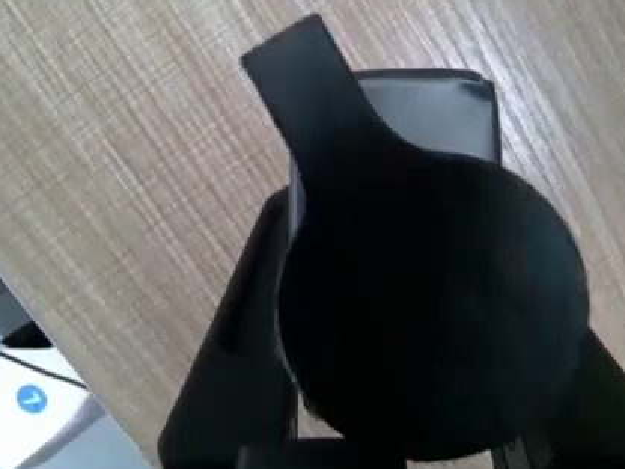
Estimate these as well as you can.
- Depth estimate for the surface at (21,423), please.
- 82.7 cm
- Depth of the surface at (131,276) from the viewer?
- 19.1 cm
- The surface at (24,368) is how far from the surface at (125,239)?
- 76.4 cm
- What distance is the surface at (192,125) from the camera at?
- 17.8 cm
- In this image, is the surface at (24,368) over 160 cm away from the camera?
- no
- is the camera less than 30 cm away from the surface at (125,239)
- yes
